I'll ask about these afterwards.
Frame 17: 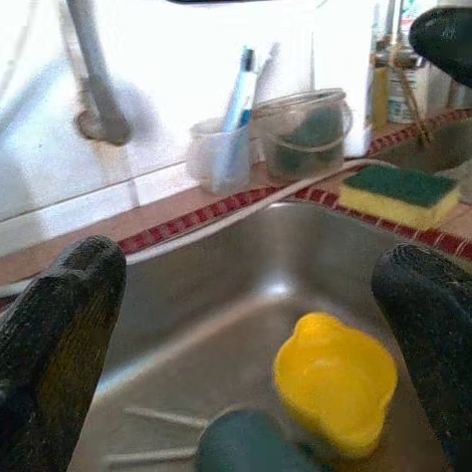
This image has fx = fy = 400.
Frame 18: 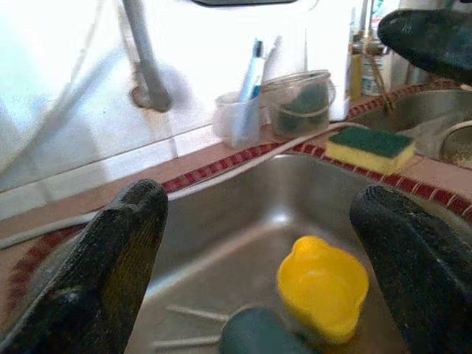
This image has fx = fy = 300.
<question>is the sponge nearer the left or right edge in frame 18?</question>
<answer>right</answer>
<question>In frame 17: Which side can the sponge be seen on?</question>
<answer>right</answer>
